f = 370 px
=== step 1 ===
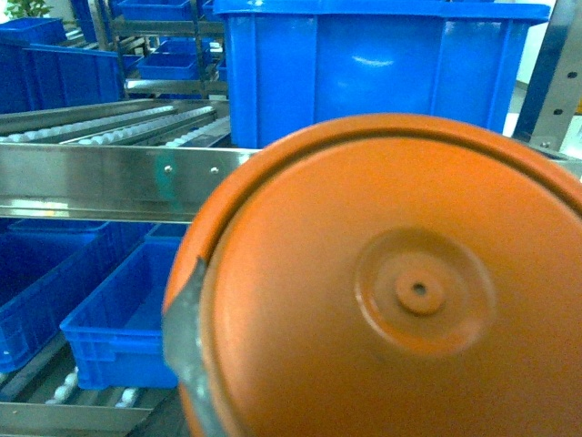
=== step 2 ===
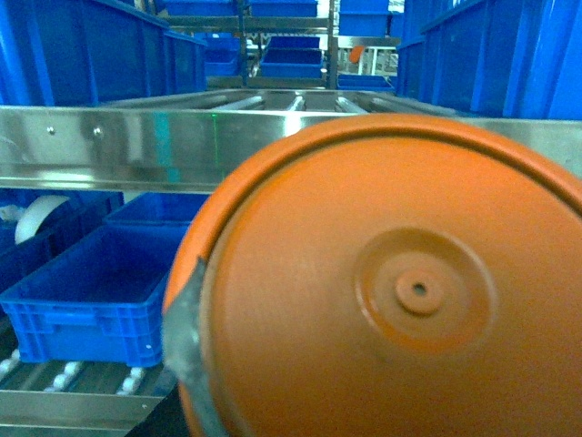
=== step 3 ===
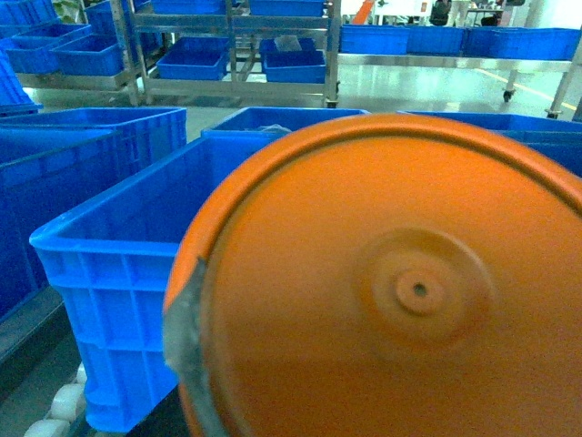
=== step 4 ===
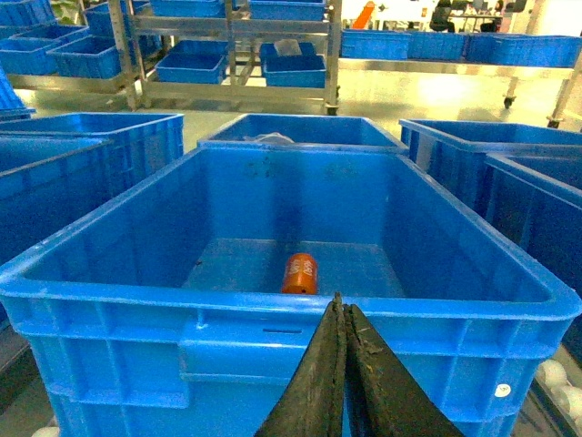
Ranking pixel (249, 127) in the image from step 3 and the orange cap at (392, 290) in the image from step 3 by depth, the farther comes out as pixel (249, 127) in the image from step 3.
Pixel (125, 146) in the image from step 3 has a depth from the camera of 0.70 meters.
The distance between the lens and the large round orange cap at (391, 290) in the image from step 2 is 0.08 meters.
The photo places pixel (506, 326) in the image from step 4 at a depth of 0.19 meters.
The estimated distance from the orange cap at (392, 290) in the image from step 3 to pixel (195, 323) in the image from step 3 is 0.05 meters.
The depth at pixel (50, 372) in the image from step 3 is 0.35 meters.
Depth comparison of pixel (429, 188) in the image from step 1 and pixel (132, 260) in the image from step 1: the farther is pixel (132, 260) in the image from step 1.
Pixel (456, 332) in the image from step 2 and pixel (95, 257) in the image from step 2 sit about 1.18 meters from each other.
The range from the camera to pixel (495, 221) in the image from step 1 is 0.08 meters.
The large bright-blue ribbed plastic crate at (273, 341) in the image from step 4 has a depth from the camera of 0.18 meters.
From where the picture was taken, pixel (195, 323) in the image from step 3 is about 0.09 meters away.
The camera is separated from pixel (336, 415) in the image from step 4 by 0.06 meters.
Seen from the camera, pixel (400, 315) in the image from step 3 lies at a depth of 0.10 meters.
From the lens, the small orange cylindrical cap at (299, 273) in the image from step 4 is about 0.45 meters away.
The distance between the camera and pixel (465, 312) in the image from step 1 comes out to 0.07 meters.
